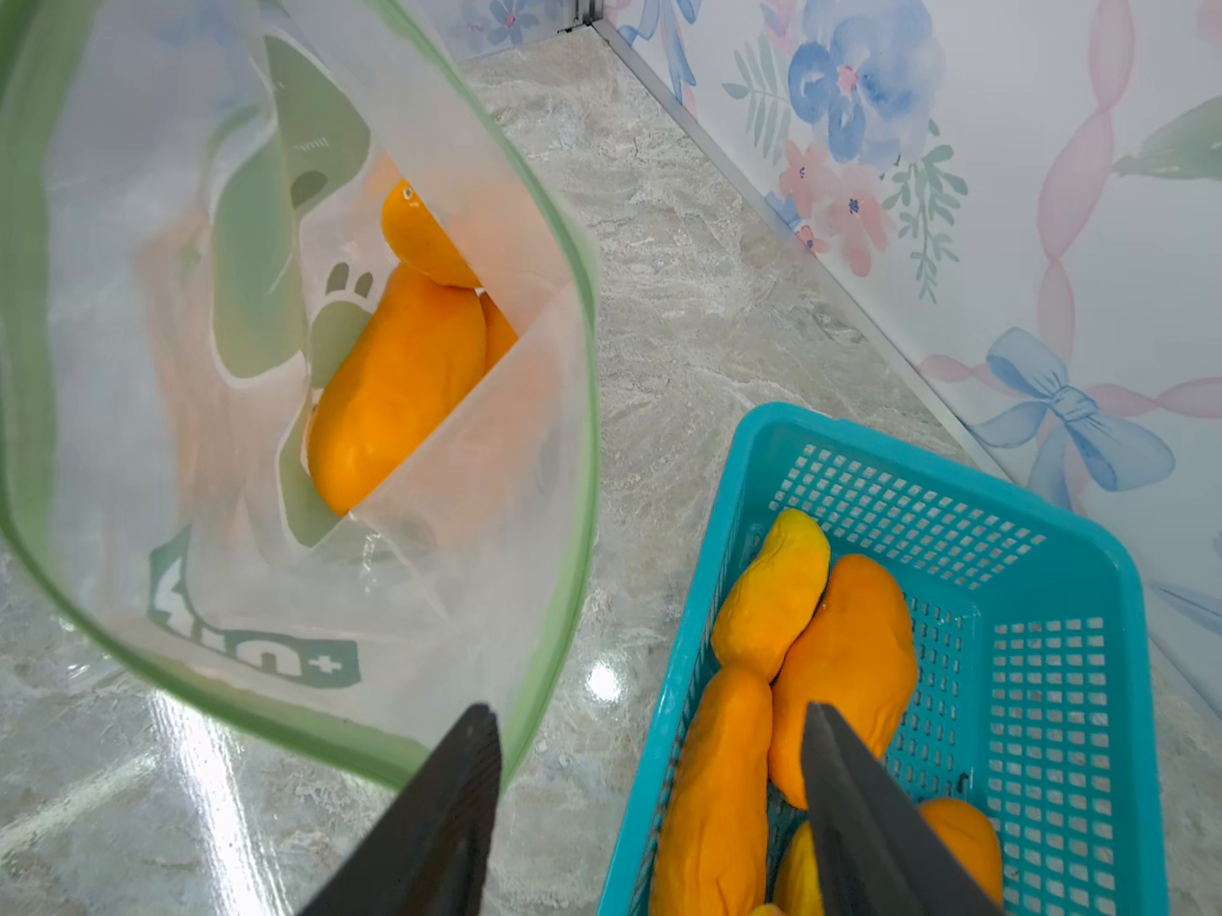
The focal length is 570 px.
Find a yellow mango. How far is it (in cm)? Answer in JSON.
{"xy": [765, 614], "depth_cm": 37.3}
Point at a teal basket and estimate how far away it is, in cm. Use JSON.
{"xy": [1024, 734], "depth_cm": 37.9}
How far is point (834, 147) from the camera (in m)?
0.53
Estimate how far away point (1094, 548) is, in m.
0.37
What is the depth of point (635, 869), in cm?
25.6
